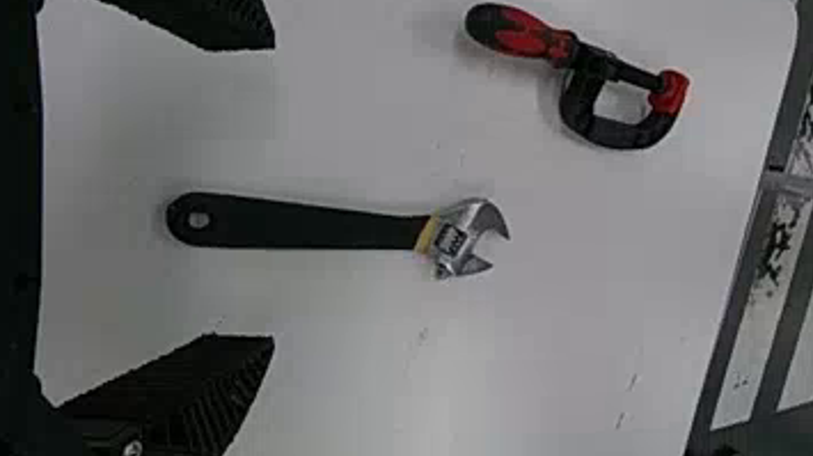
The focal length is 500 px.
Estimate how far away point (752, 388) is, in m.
2.48
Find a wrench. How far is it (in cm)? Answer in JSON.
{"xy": [216, 221], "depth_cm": 23.0}
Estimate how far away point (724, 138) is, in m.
0.47
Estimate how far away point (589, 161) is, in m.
0.37
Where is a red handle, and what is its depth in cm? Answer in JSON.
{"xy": [507, 28], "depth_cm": 26.6}
